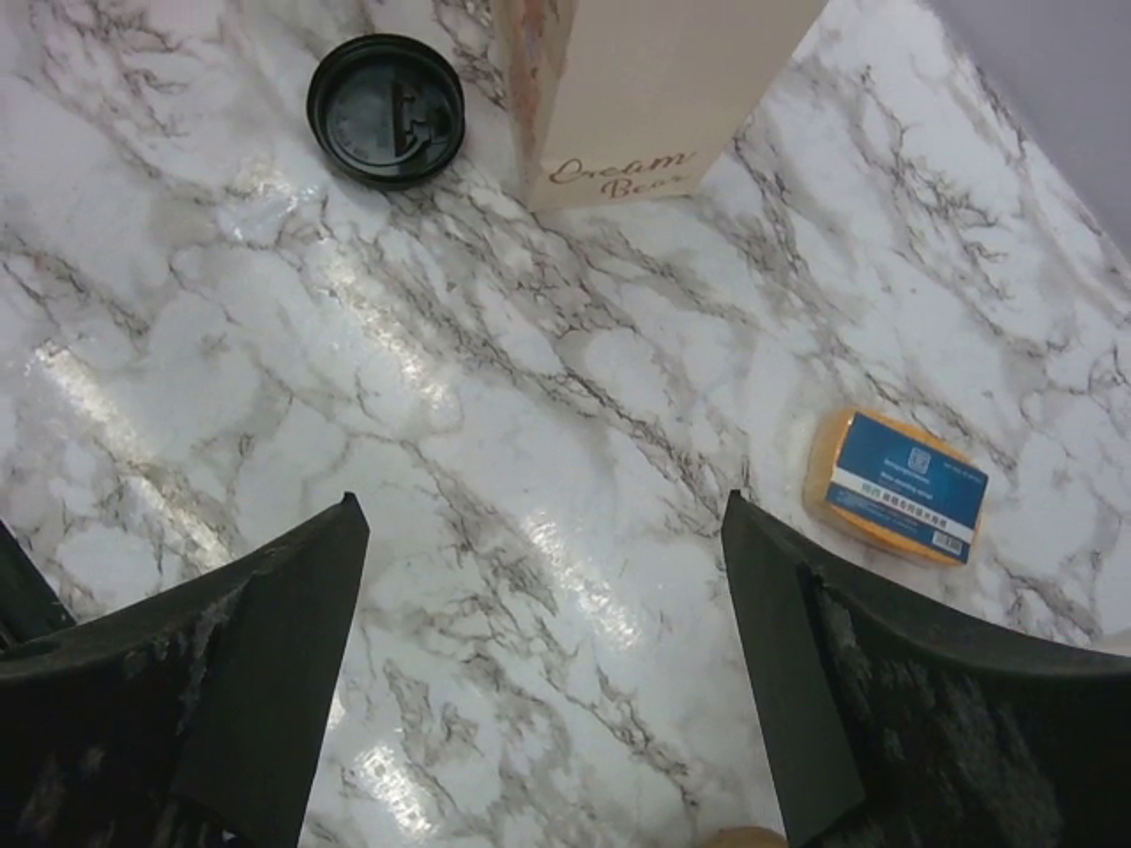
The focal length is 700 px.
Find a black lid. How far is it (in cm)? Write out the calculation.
Pixel: (386, 96)
Edges: (308, 111), (463, 111)
Size in the image = 463 - 308 = 155 px
Physical size: about 9.1 cm
Distance from the camera = focal length * physical size / size in the image = 700 * 9.1 / 155 = 41.1 cm
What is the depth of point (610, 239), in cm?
45.1
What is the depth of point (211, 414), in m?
0.395
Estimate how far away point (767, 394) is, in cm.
45.5
